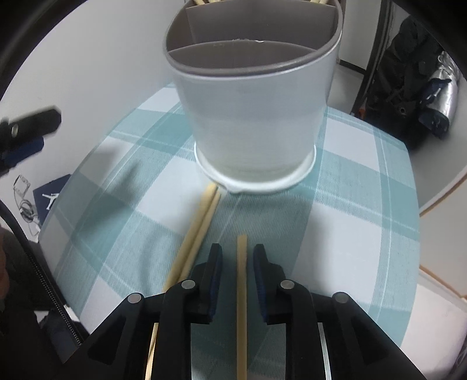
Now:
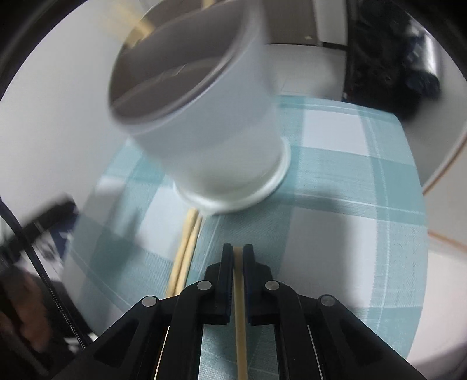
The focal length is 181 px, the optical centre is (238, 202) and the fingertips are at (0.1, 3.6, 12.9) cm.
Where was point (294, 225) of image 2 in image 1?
[311, 218]
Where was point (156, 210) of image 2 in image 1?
[166, 179]
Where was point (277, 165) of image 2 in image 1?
[303, 160]
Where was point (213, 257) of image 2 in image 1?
[228, 239]
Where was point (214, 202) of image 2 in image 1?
[238, 179]
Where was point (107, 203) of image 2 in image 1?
[109, 163]
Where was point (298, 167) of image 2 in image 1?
[319, 167]
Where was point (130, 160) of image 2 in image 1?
[142, 123]
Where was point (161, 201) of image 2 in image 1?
[173, 170]
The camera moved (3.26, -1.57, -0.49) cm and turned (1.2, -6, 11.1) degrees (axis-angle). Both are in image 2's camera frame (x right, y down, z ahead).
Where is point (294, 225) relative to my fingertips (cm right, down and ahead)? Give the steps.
Match in image 1: (311, 218)
Lens distortion: too large to triangulate
Estimated depth ≈ 13.6 cm
Right of the camera = (x - centre x) * depth / focal length = (294 - 238) * 13.6 / 181 = 4.2 cm
Down from the camera = (y - centre y) * depth / focal length = (225 - 202) * 13.6 / 181 = 1.7 cm
Offset = (right, down, depth) - fingertips = (4.2, 1.7, 13.6) - (0.1, 3.6, 12.9) = (4.1, -1.9, 0.7) cm
Between the fingers? maybe
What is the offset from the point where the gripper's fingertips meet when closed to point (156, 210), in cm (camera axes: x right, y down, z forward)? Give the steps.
Match in image 1: (166, 179)
Lens distortion: too large to triangulate
Estimated depth ≈ 17.7 cm
Right of the camera ≈ -8.6 cm
Down from the camera ≈ 0.8 cm
Offset = (right, down, depth) - fingertips = (-8.6, 0.8, 17.7) - (0.1, 3.6, 12.9) = (-8.7, -2.8, 4.8) cm
Between the fingers? no
